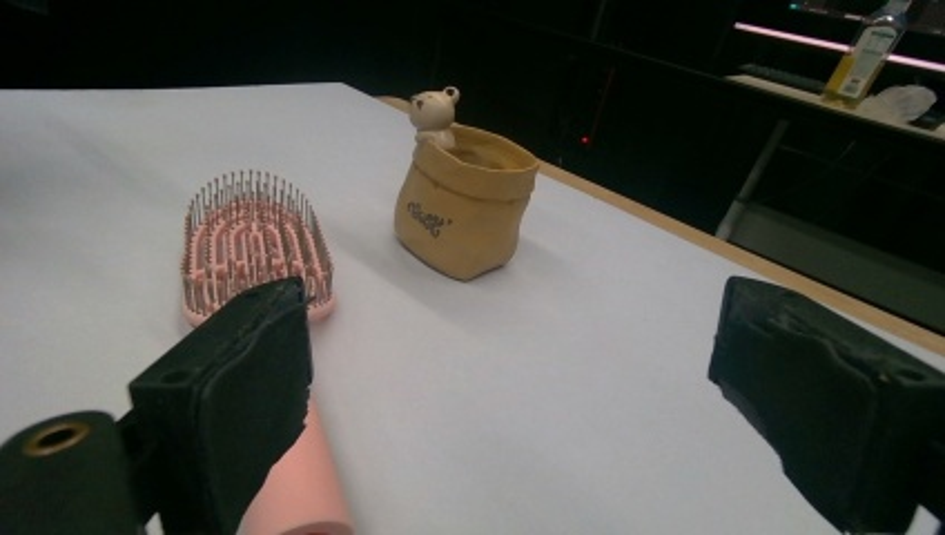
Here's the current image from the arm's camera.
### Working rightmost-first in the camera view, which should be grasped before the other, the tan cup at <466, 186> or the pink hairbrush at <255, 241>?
The tan cup.

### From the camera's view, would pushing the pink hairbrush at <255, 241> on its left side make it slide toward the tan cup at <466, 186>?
Yes.

